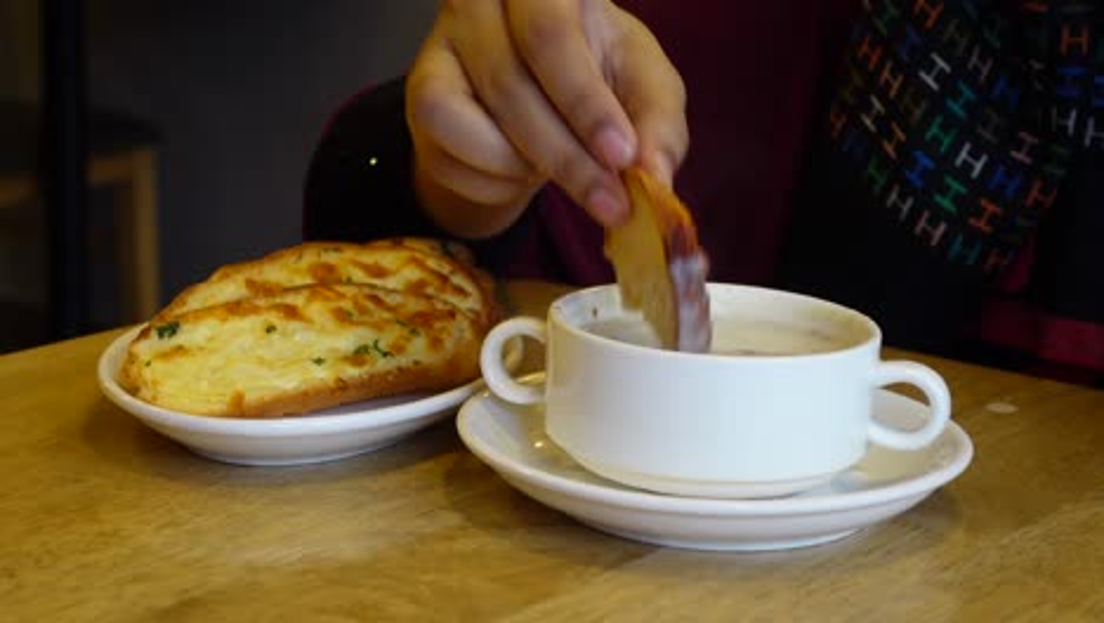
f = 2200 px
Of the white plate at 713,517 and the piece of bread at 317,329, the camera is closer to the white plate.
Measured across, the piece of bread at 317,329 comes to 5.9 cm.
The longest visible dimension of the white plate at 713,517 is 15.1 cm.
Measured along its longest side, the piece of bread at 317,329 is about 13.6 cm.
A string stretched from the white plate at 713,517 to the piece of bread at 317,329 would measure 18.7 cm.
